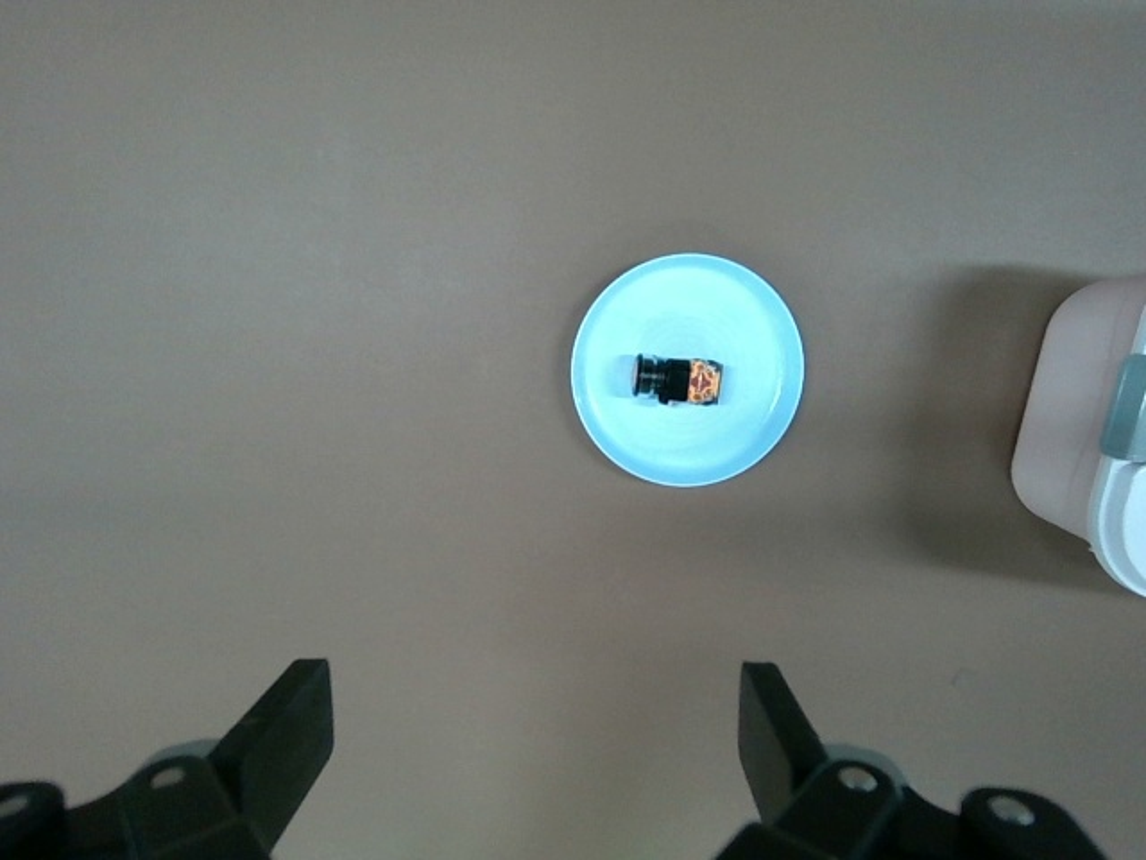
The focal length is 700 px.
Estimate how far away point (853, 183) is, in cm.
55.1
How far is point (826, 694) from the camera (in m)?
0.616
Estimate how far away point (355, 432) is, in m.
0.585
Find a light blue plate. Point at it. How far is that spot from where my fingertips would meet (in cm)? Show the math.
Where the fingertips would meet: at (535, 700), depth: about 16.4 cm
Light blue plate: at (683, 305), depth: about 56.4 cm
Forward = object depth - fingertip depth = 56.4 - 16.4 = 40.0 cm
Right of the fingertips: about 9.5 cm
Down from the fingertips: about -16.9 cm
Straight-line distance = sqrt(forward^2 + right^2 + down^2) = sqrt(40.0^2 + 9.5^2 + (-16.9)^2) = 44.5 cm
